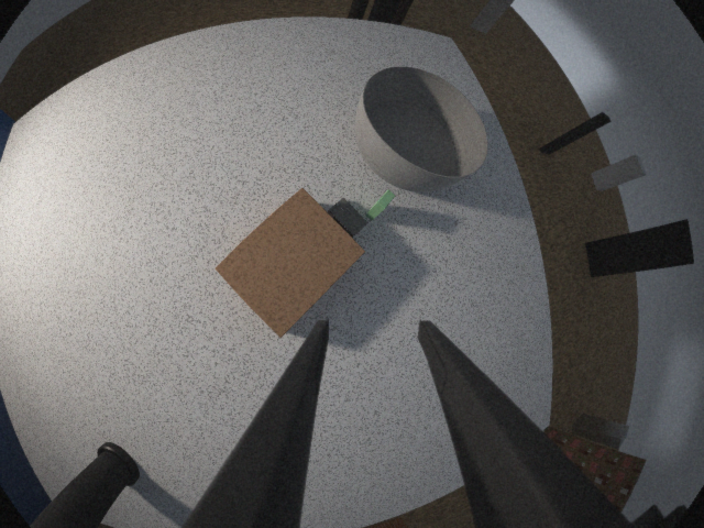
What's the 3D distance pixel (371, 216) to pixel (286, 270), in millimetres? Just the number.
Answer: 149
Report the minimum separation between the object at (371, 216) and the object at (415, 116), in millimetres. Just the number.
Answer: 33
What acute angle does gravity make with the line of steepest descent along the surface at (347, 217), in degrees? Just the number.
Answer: 89
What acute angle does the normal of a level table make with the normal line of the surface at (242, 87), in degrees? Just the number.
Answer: 0
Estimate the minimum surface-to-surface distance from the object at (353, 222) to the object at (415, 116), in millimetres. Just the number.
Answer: 68
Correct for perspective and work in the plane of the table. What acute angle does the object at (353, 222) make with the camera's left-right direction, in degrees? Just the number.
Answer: 45
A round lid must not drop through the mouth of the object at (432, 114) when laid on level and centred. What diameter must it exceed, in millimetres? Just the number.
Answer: 214
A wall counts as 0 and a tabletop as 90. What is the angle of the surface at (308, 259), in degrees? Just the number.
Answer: 90
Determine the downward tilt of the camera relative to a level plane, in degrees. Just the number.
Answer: 75
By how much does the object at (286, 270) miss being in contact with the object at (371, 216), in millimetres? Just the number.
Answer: 56
